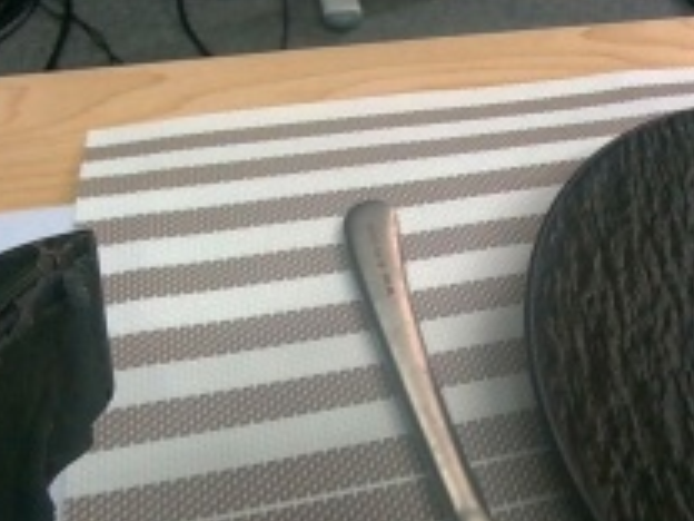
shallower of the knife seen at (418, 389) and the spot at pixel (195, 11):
The knife seen at (418, 389)
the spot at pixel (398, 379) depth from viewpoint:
21 cm
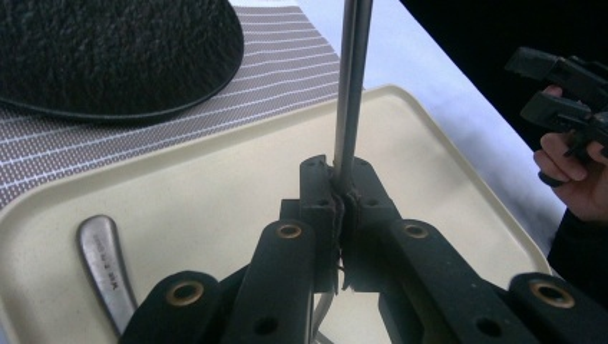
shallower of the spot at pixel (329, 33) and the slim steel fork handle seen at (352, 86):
The slim steel fork handle seen at (352, 86)
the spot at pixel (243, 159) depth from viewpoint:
22 cm
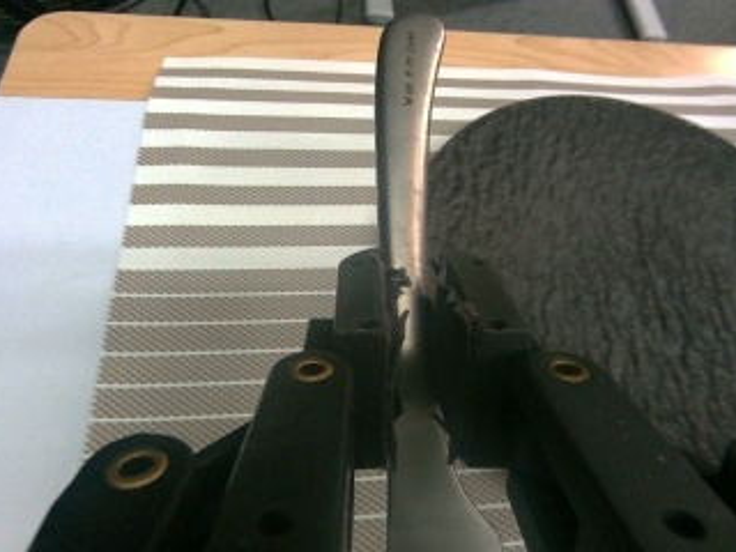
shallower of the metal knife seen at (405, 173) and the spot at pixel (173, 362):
The metal knife seen at (405, 173)
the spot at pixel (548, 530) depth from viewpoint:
6 cm
